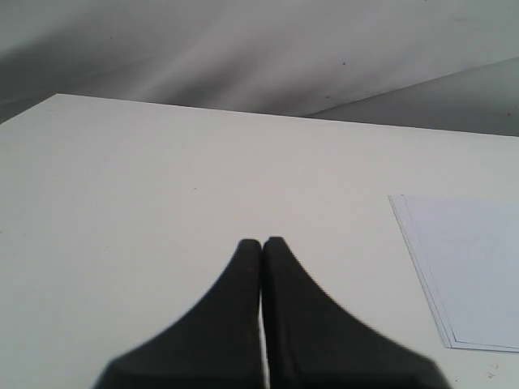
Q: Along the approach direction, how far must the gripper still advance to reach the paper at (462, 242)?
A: Around 27.0 cm.
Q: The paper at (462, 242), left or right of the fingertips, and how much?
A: Right by 21.2 cm.
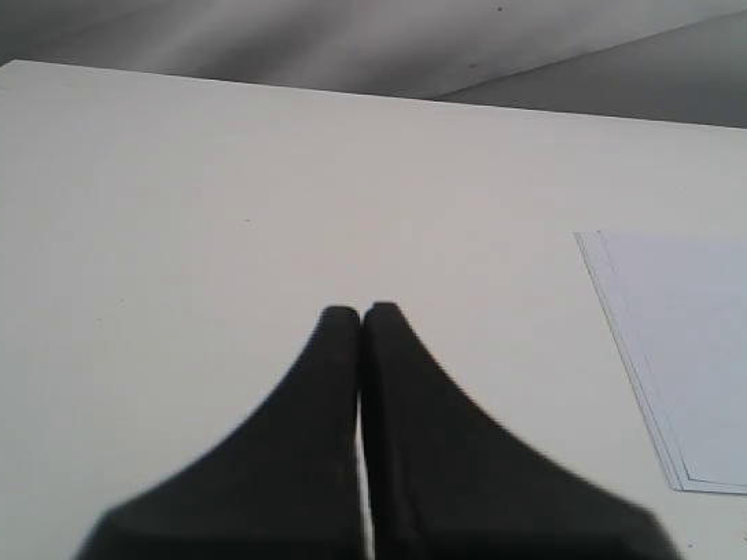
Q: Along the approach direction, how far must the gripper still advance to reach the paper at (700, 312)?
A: Around 27.0 cm.
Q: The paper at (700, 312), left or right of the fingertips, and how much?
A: Right by 21.2 cm.
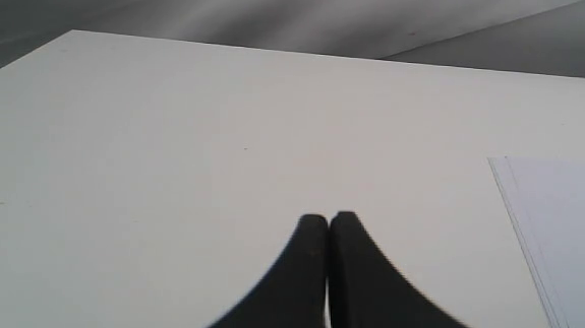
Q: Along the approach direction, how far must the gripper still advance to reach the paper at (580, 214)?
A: Around 27.3 cm.
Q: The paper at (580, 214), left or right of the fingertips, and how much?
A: Right by 21.3 cm.
